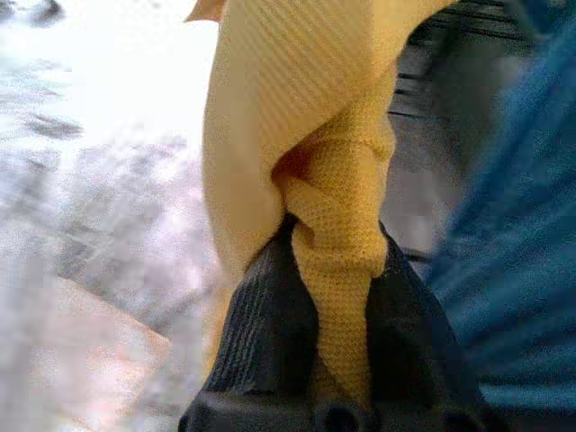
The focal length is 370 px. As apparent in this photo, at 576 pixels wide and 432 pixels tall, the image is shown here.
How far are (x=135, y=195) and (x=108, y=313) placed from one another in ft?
1.059

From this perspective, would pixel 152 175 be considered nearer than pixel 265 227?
No

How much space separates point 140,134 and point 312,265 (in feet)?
3.836

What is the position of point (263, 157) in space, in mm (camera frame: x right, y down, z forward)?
(-5, -9, 65)

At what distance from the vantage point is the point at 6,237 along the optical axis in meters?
0.856

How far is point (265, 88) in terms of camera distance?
2.39 inches

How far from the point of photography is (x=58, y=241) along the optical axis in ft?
2.832

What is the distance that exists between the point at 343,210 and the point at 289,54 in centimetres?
2.6

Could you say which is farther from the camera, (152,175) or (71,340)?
(152,175)

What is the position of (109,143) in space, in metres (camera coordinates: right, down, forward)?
(-0.530, -0.197, 1.073)

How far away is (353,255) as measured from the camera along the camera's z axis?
59 mm

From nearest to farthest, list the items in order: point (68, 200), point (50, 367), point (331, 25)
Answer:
point (331, 25) → point (50, 367) → point (68, 200)

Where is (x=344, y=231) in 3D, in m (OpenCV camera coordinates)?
(0.009, 0.003, 0.059)

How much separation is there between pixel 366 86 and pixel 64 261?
95.2cm

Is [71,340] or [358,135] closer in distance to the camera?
[358,135]

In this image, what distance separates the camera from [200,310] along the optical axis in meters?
0.805

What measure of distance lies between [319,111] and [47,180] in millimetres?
1113

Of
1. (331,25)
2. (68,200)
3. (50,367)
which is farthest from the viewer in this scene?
(68,200)

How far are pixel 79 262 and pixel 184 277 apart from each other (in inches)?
9.54

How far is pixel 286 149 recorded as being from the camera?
2.47 inches

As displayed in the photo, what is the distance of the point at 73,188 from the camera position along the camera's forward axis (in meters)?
0.958

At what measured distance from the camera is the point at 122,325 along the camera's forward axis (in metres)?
0.768

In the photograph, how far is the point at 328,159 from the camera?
0.064 m
